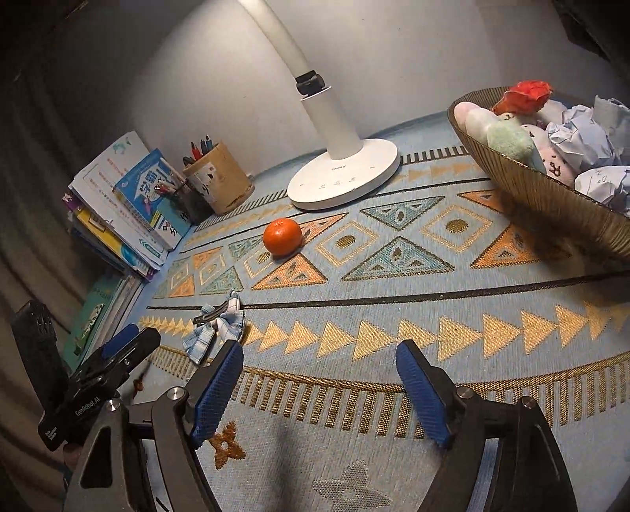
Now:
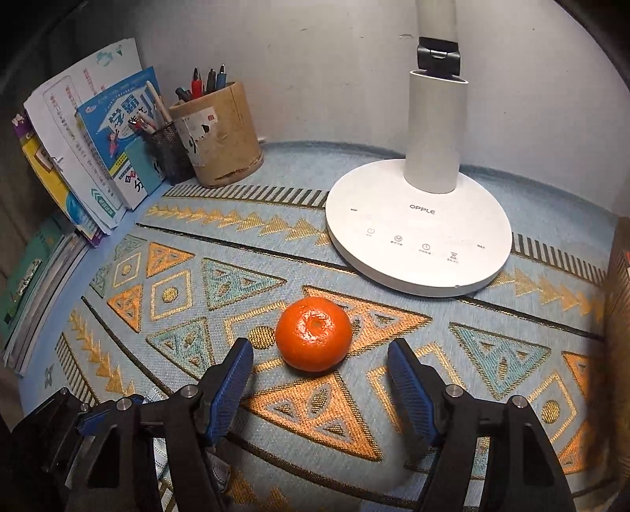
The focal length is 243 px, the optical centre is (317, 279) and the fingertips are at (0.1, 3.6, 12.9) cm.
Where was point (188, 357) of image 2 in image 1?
[225, 286]
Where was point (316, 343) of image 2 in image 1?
[280, 235]
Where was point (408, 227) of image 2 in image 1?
[328, 178]
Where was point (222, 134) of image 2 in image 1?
[221, 177]
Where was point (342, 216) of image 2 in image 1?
[296, 190]
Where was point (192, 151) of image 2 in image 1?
[206, 193]
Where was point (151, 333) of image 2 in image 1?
[202, 290]
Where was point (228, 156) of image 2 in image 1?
[229, 189]
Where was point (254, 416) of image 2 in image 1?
[260, 290]
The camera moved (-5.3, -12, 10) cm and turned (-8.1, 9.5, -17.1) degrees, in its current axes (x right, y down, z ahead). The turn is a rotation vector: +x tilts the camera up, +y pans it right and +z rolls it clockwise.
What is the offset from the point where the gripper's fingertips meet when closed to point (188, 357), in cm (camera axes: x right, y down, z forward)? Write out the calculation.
Same point in image 1: (225, 286)
Lens distortion: too large to triangulate
Depth ≈ 14.4 cm
Right of the camera ≈ -8.8 cm
Down from the camera ≈ 5.4 cm
From the fingertips = (right, down, depth) - fingertips = (-8.8, 5.4, 14.4) - (0.1, 3.6, 12.9) = (-8.9, 1.8, 1.5) cm
Is that point where the fingertips would close? no
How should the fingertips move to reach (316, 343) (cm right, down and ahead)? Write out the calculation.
Same point in image 1: (280, 235)
Lens distortion: small
Corrected for the turn = (280, 235) rotated by (8.1, -9.5, 17.1) degrees = (257, 180)
Parallax in y = 180 - 343 = -163 px
Pixels from centre = 180 - 279 = -99 px
Depth = (focal length · move down - pixels from centre · move ahead) / parallax = (243 · (-12) - (-99) · 10) / (-163) = (-2916 - (-990)) / (-163) = -1926 / (-163) = 11.8 cm
Right of the camera = (x - centre x) · depth / focal length = (316 - 317) · 11.8 / 243 = 0.0 cm
Down from the camera = (y - centre y) · depth / focal length = (343 - 279) · 11.8 / 243 = 3.1 cm
From the fingertips = (right, down, depth) - fingertips = (0.0, 3.1, 11.8) - (0.1, 3.6, 12.9) = (-0.1, -0.5, -1.1) cm
Is that point where the fingertips would close? yes
